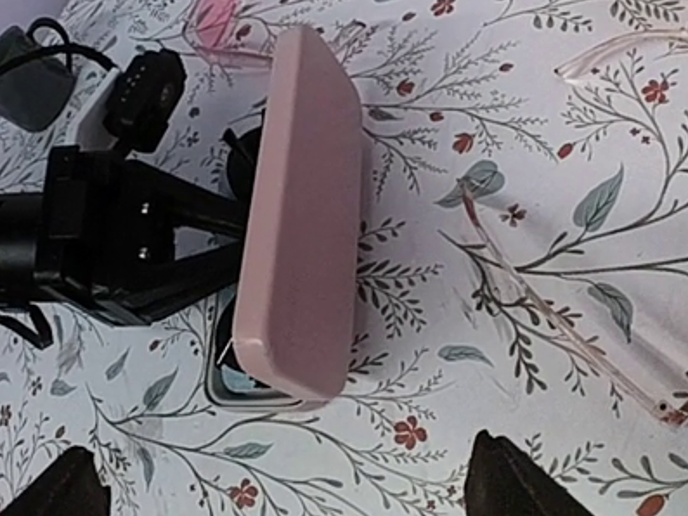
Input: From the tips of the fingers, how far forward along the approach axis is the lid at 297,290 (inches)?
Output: 4.3 in
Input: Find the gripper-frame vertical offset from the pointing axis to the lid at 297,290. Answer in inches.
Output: down 1.6 in
